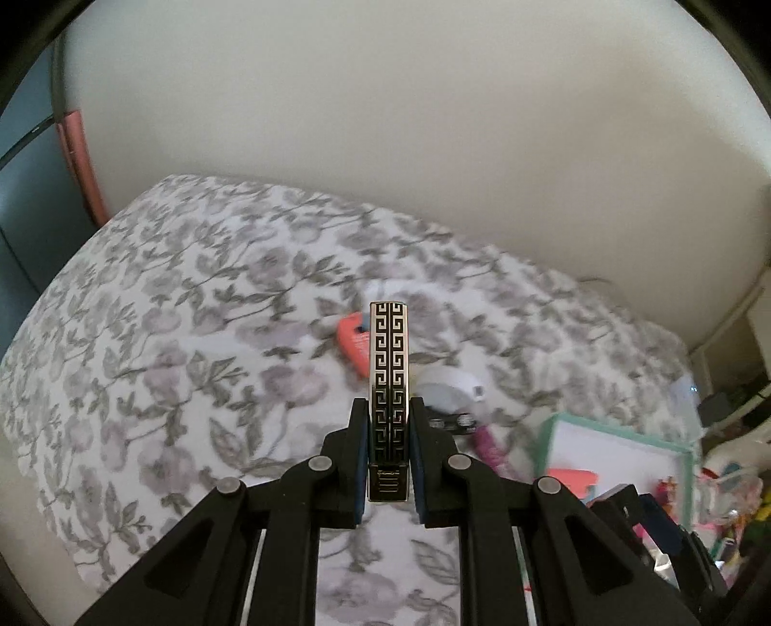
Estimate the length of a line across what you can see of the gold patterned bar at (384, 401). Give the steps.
True span: about 1.5 cm
Opposite edges: (369, 401), (408, 401)
Apparent span = 408 - 369 = 39 px
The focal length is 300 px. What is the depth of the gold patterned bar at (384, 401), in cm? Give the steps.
Depth = focal length * true span / apparent span = 300 * 1.5 / 39 = 11.5 cm
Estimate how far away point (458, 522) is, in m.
0.066
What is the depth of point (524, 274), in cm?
40.1
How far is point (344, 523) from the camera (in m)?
0.065
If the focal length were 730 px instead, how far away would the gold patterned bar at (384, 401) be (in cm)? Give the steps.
Depth = focal length * true span / apparent span = 730 * 1.5 / 39 = 28.1 cm
